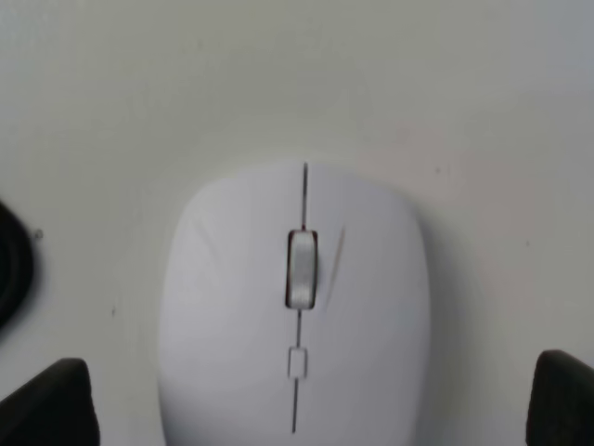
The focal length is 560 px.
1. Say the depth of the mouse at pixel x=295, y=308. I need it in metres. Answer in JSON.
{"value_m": 0.12}
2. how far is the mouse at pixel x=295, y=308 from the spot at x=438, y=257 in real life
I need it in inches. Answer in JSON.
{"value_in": 2}
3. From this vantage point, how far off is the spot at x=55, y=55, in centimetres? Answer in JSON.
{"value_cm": 13}
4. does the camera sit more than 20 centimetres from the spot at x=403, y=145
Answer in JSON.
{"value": false}
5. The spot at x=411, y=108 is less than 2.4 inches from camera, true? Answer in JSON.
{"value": false}
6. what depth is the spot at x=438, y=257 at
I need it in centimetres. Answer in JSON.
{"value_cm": 15}
